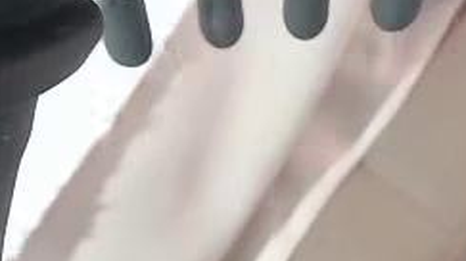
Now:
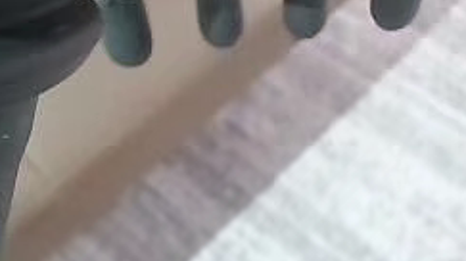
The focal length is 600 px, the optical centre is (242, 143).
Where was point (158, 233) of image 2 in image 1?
out of view
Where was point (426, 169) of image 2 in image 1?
out of view
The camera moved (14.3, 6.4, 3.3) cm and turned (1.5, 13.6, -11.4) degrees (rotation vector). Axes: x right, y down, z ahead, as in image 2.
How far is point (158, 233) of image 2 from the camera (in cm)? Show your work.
In image 1: out of view, so can't triangulate
Depth by eye ≈ 57.7 cm
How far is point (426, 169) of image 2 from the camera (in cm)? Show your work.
In image 1: out of view, so can't triangulate
Depth by eye ≈ 62.1 cm
